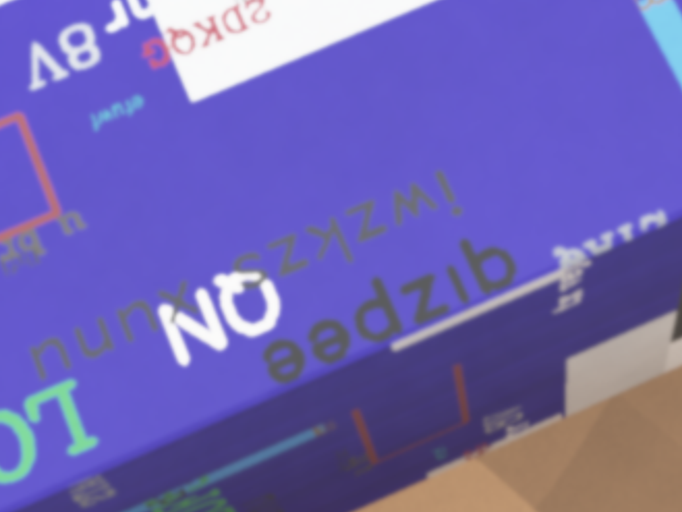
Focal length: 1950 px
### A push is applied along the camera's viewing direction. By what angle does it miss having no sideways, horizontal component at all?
roughly 19°

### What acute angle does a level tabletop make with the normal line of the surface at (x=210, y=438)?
roughly 0°

